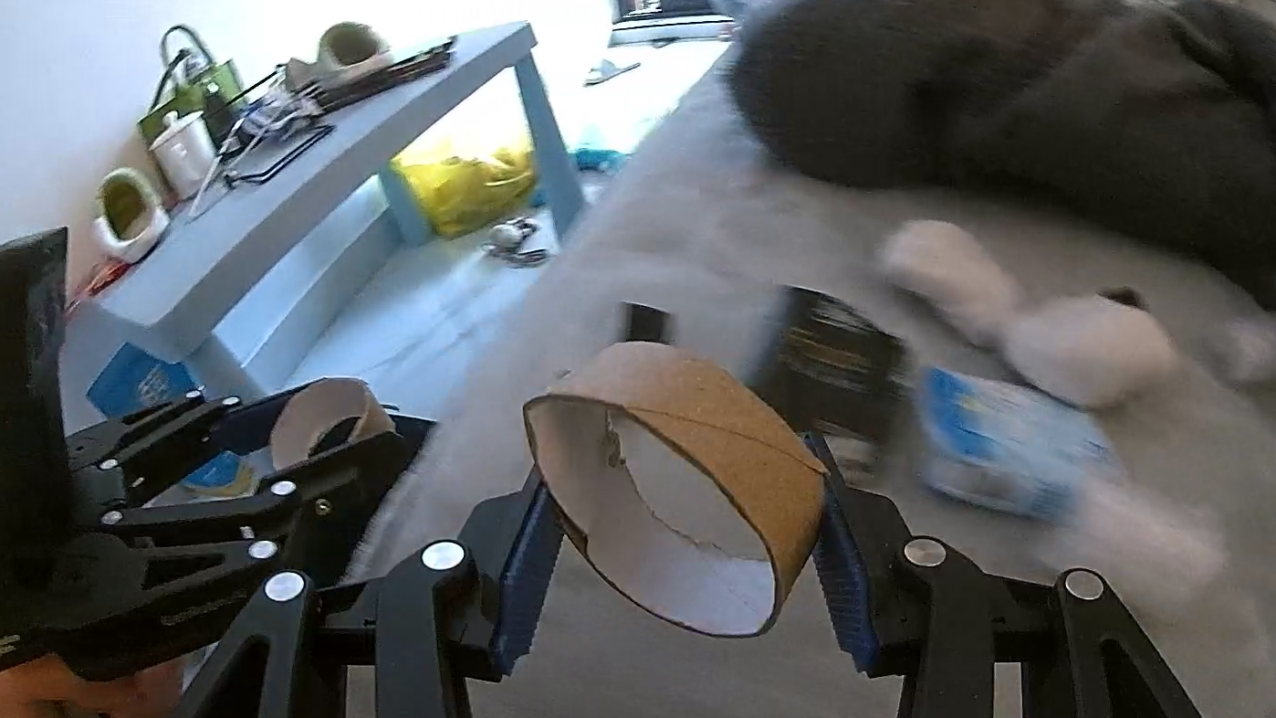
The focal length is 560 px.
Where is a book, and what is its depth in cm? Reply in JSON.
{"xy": [826, 374], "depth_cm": 18.9}
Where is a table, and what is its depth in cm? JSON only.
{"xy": [337, 197], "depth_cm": 50.2}
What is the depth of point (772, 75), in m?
0.28
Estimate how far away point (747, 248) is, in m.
0.28
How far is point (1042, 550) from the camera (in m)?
0.14
